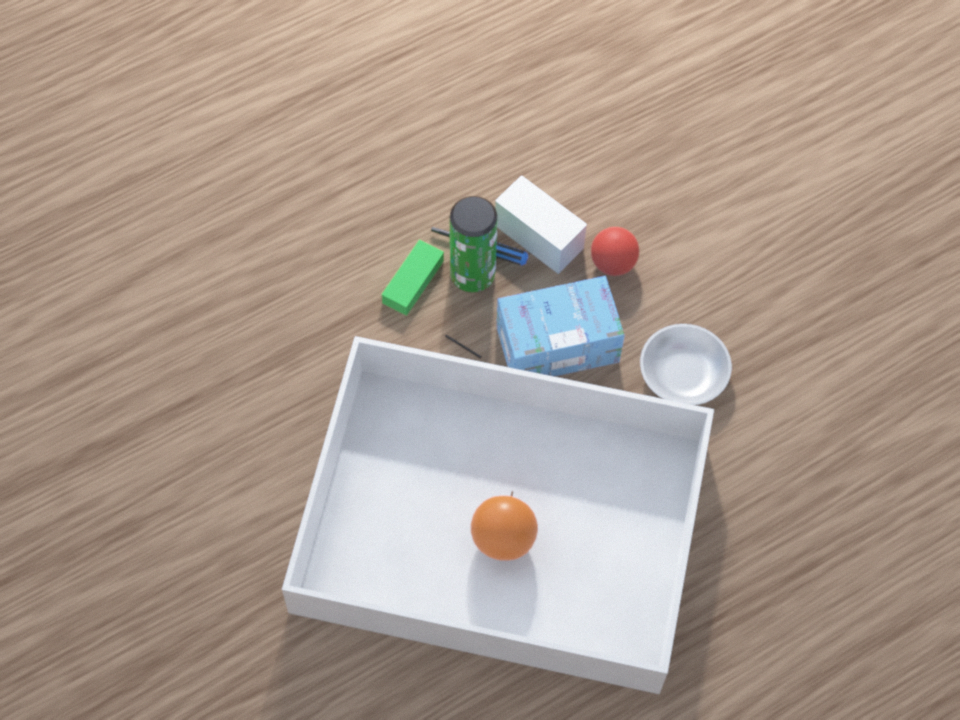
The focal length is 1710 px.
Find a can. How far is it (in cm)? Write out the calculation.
Pixel: (473, 243)
Edges: (450, 244), (495, 244)
Size in the image = 495 − 450 = 45 px
Real size ≈ 5.0 cm
Depth = focal length × real size ÷ size in the image = 1710 × 5.0 ÷ 45 = 190.0 cm
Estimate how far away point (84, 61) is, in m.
2.135
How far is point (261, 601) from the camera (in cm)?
181.8
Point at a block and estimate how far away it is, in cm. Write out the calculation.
Pixel: (412, 277)
Edges: (392, 308), (433, 247)
Size in the image = √((433 − 392)² + (308 − 247)²) = 73 px
Real size ≈ 8.9 cm
Depth = focal length × real size ÷ size in the image = 1710 × 8.9 ÷ 73 = 208.5 cm
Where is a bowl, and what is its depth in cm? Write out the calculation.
Pixel: (685, 364)
Edges: (641, 354), (730, 373)
Size in the image = √((730 − 641)² + (373 − 354)²) = 91 px
Real size ≈ 10.2 cm
Depth = focal length × real size ÷ size in the image = 1710 × 10.2 ÷ 91 = 191.7 cm
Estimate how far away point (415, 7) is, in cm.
218.0
